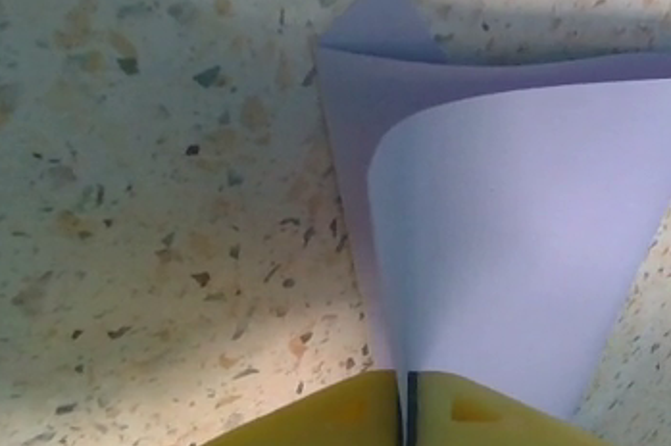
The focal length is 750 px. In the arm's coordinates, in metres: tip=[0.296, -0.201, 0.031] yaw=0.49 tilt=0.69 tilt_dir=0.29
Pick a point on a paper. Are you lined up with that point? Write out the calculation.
Paper: at (506, 191)
Going straight down, the gripper lands at: (315, 311)
Offset right in the picture ≈ 0.031 m
Offset up in the picture ≈ 0.011 m
Picture right, in the arm's axes = (cos(yaw), sin(yaw)) = (cos(0.49), sin(0.49)) = (0.882, 0.471)
Picture up, in the arm's axes = (-sin(yaw), cos(yaw)) = (-0.471, 0.882)
Move = offset right × picture right + offset up × picture up = 0.031 × (0.882, 0.471) + 0.011 × (-0.471, 0.882) = (0.022, 0.024) m
New position = tip + move = (0.296, -0.201) + (0.022, 0.024) = (0.318, -0.177) m
Length of the move = √(0.022² + 0.024²) = 0.033 m
Lined up (within 0.02 m)? 0.033 ≥ 0.02, so no
